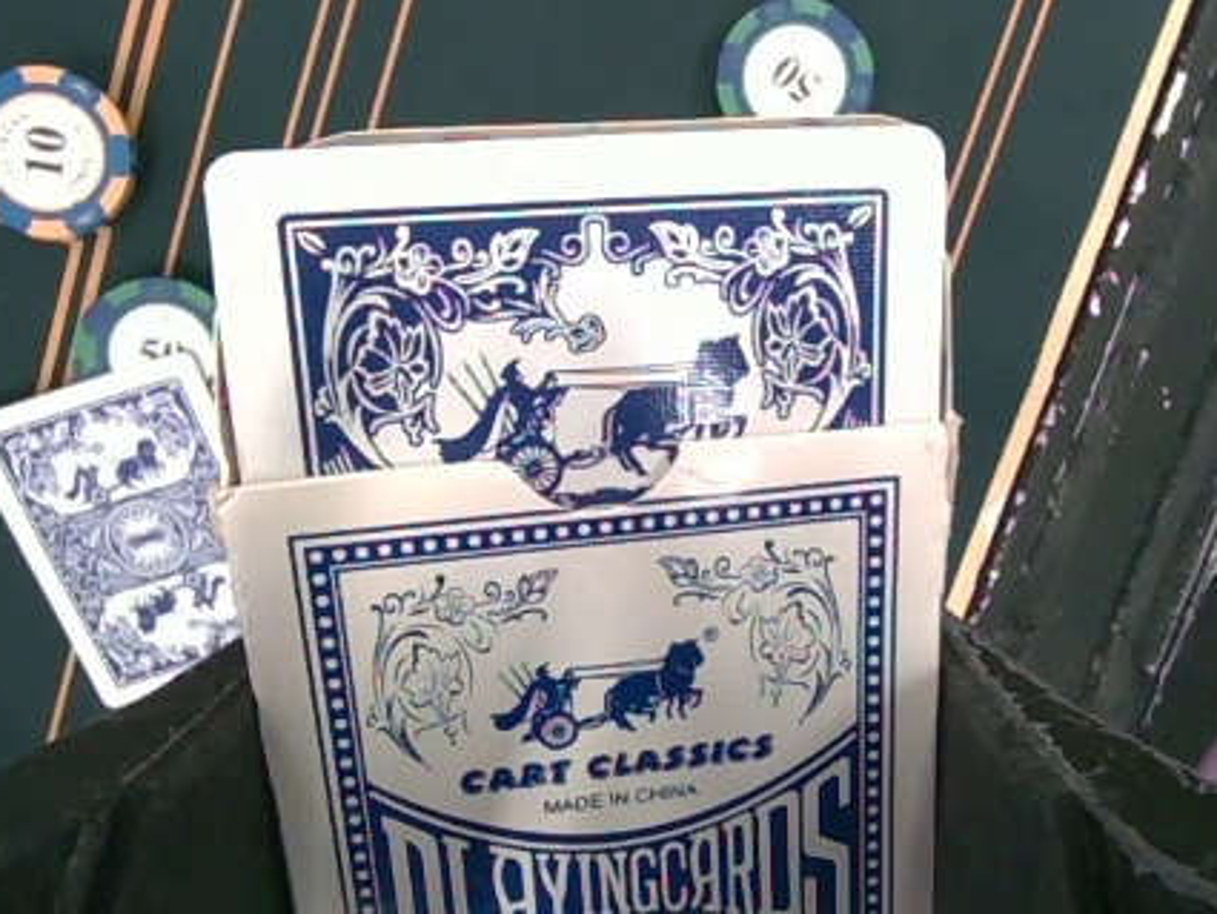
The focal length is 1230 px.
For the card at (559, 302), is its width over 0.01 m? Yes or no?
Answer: yes
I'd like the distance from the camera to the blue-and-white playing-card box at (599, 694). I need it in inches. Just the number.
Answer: 4.5
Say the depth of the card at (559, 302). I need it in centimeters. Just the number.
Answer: 10.5
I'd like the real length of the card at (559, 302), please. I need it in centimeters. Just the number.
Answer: 6.2
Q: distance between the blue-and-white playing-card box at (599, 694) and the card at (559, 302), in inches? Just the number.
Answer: 1.4
